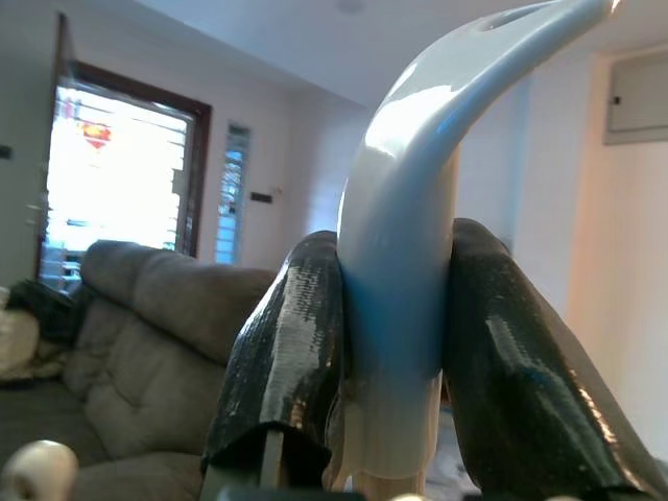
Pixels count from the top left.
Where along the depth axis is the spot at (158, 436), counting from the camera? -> 884 millimetres
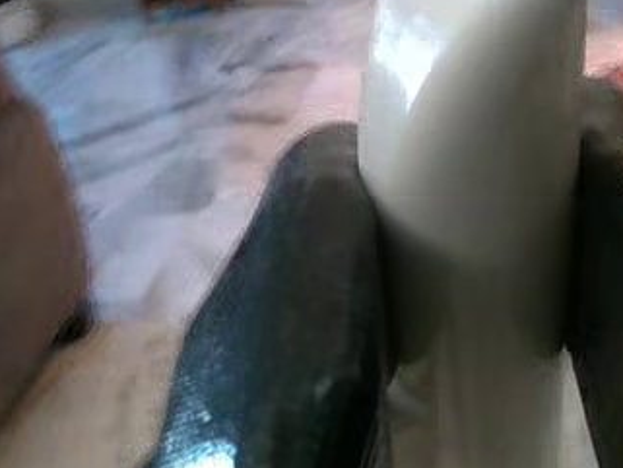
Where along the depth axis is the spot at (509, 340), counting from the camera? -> 81 millimetres
